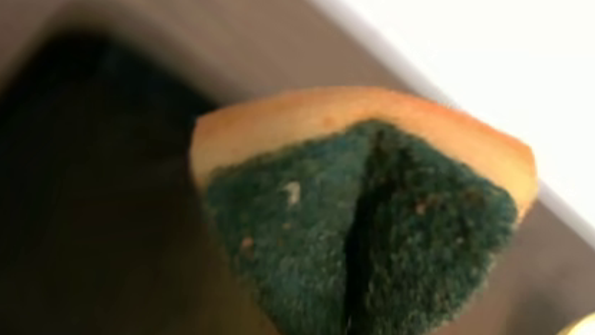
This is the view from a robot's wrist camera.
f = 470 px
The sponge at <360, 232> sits 6.6 cm from the camera.
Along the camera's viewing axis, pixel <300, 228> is 6.5 cm out.
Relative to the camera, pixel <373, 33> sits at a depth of 41.8 cm.
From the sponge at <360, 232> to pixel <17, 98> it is 20.2 cm.
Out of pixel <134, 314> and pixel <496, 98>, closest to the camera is pixel <134, 314>.
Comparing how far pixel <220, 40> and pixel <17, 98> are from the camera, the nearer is pixel <17, 98>.
